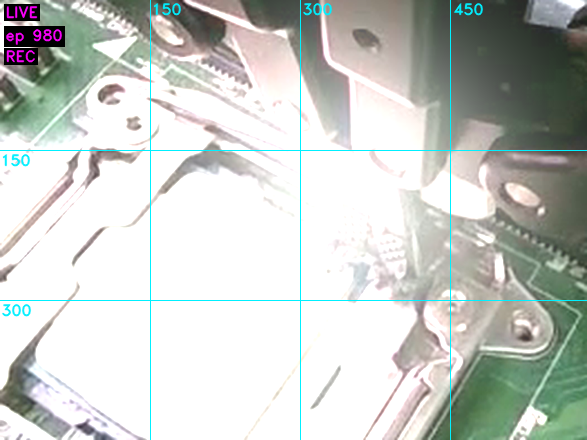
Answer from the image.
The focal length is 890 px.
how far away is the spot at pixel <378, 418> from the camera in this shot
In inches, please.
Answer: Its depth is about 5.6 in.
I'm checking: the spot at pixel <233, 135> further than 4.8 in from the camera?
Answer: Yes.
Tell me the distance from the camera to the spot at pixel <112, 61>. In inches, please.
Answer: 7.5 in.
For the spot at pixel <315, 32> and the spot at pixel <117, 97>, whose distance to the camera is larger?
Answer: Looks like the spot at pixel <117, 97>.
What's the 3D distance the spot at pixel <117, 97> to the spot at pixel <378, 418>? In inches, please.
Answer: roughly 3.4 in
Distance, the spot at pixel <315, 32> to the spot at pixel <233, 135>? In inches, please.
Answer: The distance is about 2.6 in.
